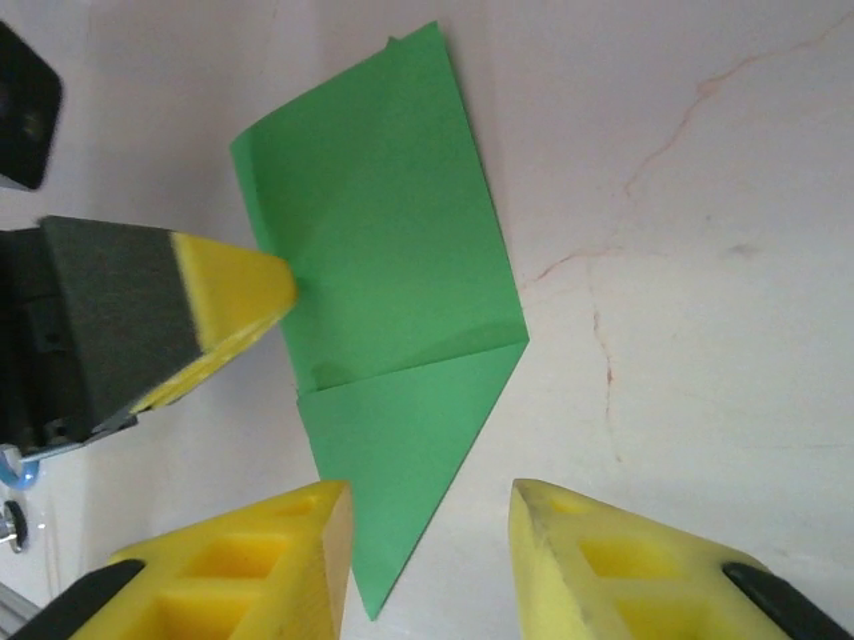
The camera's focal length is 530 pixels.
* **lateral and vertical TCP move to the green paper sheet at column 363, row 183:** left by 2.4 centimetres / up by 3.2 centimetres
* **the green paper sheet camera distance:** 18.8 centimetres
